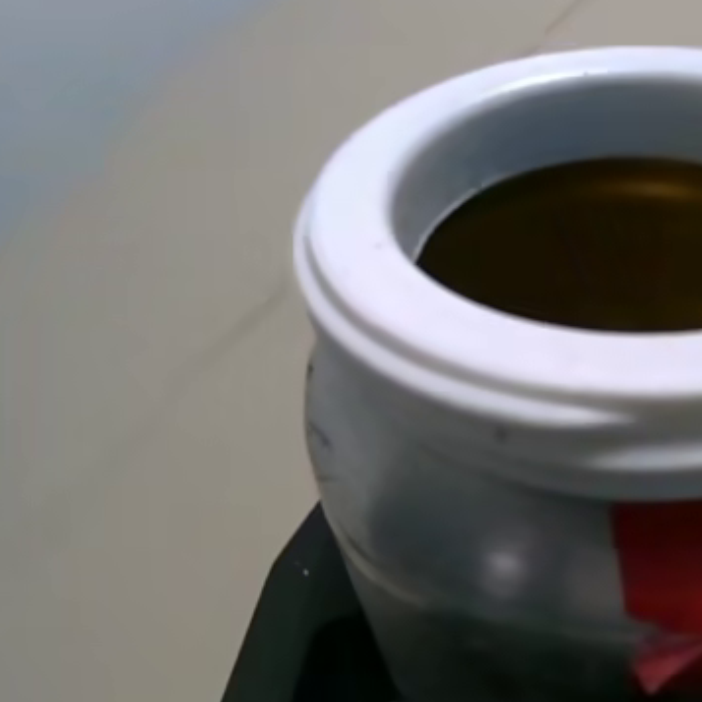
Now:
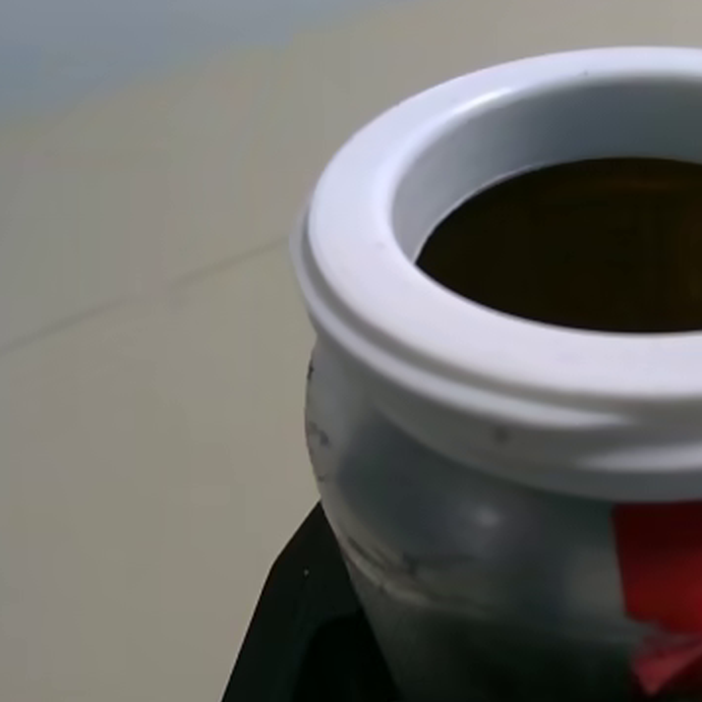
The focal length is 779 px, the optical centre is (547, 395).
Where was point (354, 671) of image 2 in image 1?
on the gripper
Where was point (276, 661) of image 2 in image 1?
on the gripper
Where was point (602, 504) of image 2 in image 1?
on the gripper
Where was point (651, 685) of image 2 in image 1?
on the gripper
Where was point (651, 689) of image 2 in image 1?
on the gripper
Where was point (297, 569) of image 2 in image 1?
on the gripper
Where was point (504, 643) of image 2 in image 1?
on the gripper
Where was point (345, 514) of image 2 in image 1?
on the gripper
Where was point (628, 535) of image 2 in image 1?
on the gripper
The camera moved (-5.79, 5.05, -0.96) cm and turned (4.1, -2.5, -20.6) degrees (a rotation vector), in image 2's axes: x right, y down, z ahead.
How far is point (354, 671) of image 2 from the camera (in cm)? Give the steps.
In image 1: it moves with the camera, so can't triangulate
Depth ≈ 8.2 cm
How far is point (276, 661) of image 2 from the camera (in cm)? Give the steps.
In image 1: it moves with the camera, so can't triangulate
Depth ≈ 7.6 cm
